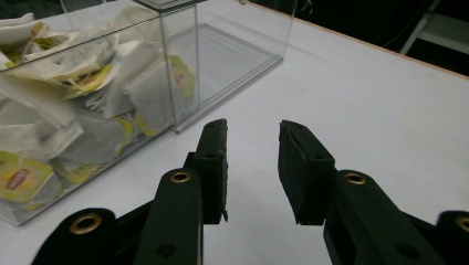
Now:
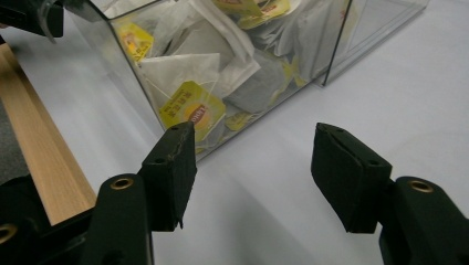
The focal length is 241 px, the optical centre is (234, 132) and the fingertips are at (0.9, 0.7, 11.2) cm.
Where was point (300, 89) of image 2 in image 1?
[153, 138]
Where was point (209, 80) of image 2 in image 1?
[25, 147]
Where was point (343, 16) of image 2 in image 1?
[180, 78]
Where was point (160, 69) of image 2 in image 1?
out of view
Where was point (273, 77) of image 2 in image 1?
[110, 135]
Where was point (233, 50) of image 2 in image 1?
[47, 120]
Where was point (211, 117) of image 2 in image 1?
[37, 178]
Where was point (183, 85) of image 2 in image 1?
out of view
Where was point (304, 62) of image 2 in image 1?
[145, 118]
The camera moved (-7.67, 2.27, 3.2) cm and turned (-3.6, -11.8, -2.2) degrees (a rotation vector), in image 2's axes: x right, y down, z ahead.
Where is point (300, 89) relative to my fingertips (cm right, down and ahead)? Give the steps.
Same point in image 1: (153, 138)
Lens distortion: small
Without the rotation = (153, 138) rotated by (3.6, 11.8, 2.2) degrees = (205, 121)
Parallax in x = 205 - 300 = -95 px
Pixels from centre = 205 - 234 = -29 px
Depth = (focal length × move right - pixels from centre × move ahead) / parallax = (241 × (-7.67) - (-29) × 3.2) / (-95) = (-1848.47 - (-92.8)) / (-95) = -1755.67 / (-95) = 18.5 cm
Right of the camera = (x - centre x) × depth / focal length = (300 - 234) × 18.5 / 241 = 5.1 cm
Down from the camera = (y - centre y) × depth / focal length = (89 - 132) × 18.5 / 241 = -3.3 cm
Offset = (right, down, depth) - fingertips = (5.1, -3.3, 18.5) - (0.9, 0.7, 11.2) = (4.2, -4.0, 7.3) cm
Between the fingers? no
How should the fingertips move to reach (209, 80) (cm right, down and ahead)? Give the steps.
Same point in image 1: (25, 147)
Lens distortion: small
Without the rotation = (25, 147) rotated by (3.6, 11.8, 2.2) degrees = (100, 125)
Parallax in x = 100 - 209 = -109 px
Pixels from centre = 100 - 234 = -134 px
Depth = (focal length × move right - pixels from centre × move ahead) / parallax = (241 × (-7.67) - (-134) × 3.2) / (-109) = (-1848.47 - (-428.8)) / (-109) = -1419.67 / (-109) = 13.0 cm
Right of the camera = (x - centre x) × depth / focal length = (209 - 234) × 13.0 / 241 = -1.3 cm
Down from the camera = (y - centre y) × depth / focal length = (80 - 132) × 13.0 / 241 = -2.8 cm
Offset = (right, down, depth) - fingertips = (-1.3, -2.8, 13.0) - (0.9, 0.7, 11.2) = (-2.2, -3.5, 1.8) cm
Between the fingers? no
